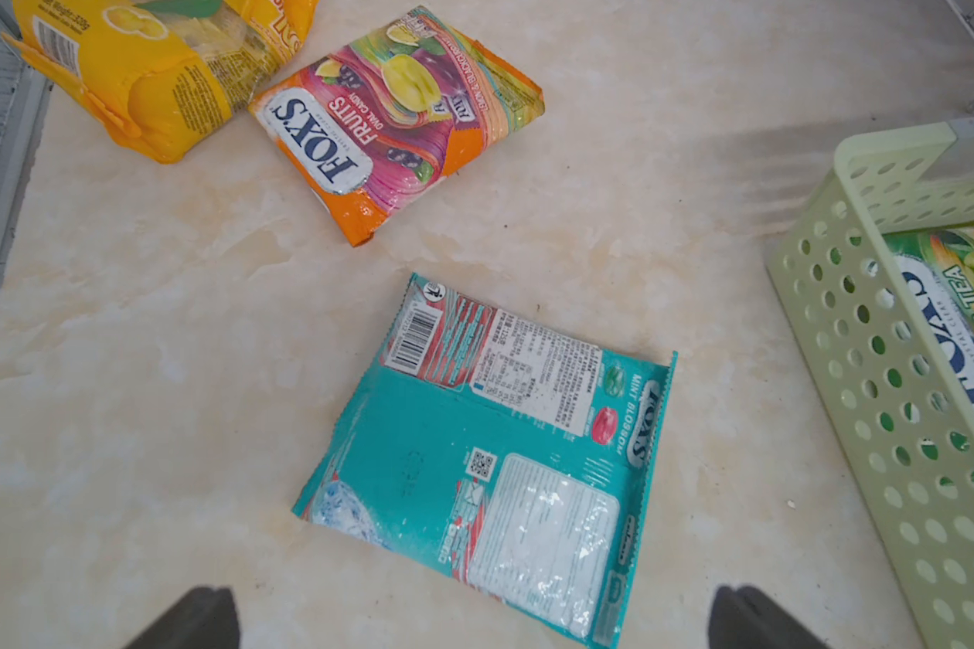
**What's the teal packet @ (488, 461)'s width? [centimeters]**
About 14.9 cm across.

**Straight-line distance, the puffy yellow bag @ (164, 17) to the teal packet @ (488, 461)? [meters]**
0.318 m

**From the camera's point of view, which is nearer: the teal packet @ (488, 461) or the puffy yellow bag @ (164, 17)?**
It's the teal packet.

